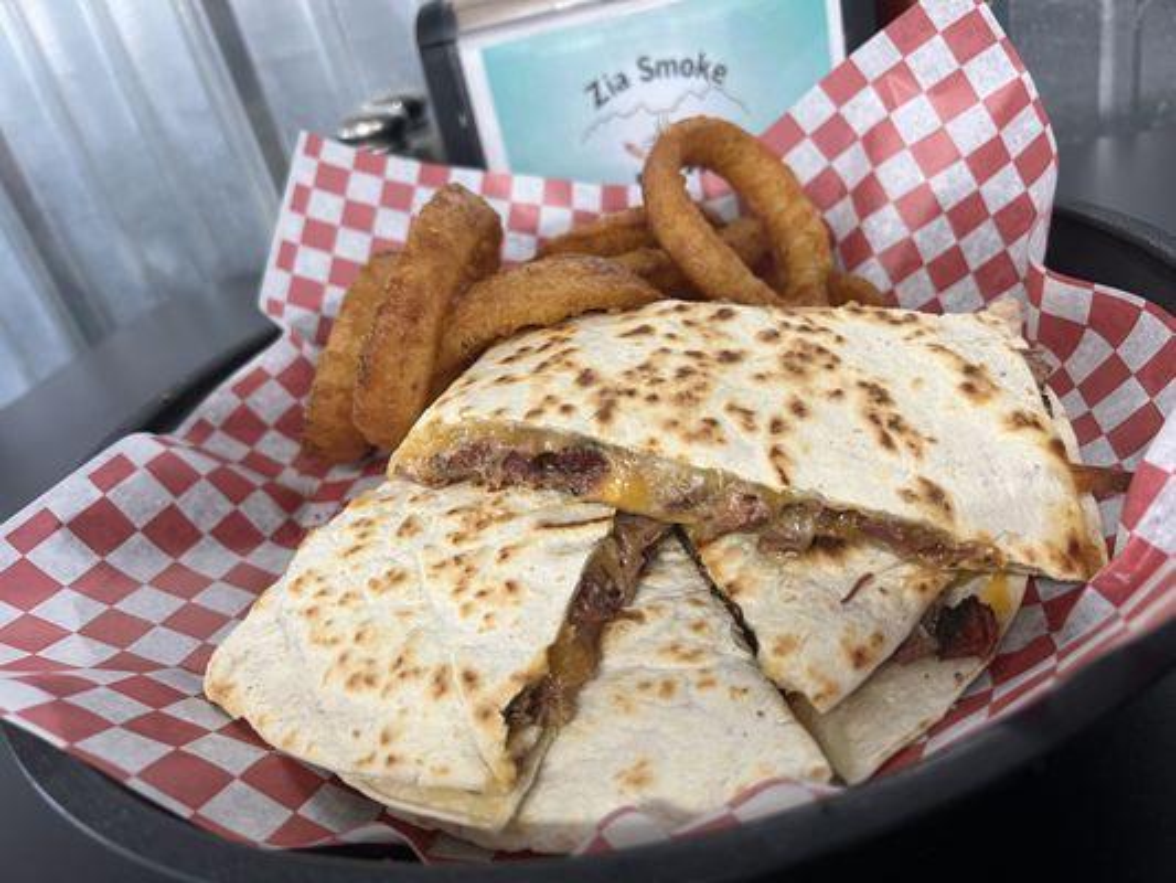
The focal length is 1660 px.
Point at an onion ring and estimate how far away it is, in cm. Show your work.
Location: (422, 310)
Opposite edges: (369, 440), (471, 193)
Apparent size = sqrt((471 - 369)**2 + (440 - 193)**2) = 267 px
True size ~ 7.1 cm
Distance = focal length * true size / apparent size = 1660 * 7.1 / 267 = 44.1 cm
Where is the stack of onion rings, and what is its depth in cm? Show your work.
Location: (565, 281)
Opposite edges: (318, 365), (808, 201)
Apparent size = sqrt((808 - 318)**2 + (365 - 201)**2) = 517 px
True size ~ 14.1 cm
Distance = focal length * true size / apparent size = 1660 * 14.1 / 517 = 45.3 cm
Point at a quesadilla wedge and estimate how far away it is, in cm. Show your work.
Location: (782, 427)
Opposite edges: (437, 400), (1066, 460)
Apparent size = sqrt((1066 - 437)**2 + (460 - 400)**2) = 632 px
True size ~ 14.5 cm
Distance = focal length * true size / apparent size = 1660 * 14.5 / 632 = 38.1 cm
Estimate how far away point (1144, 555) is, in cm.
34.3
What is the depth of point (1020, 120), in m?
0.456
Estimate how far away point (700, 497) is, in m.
0.380
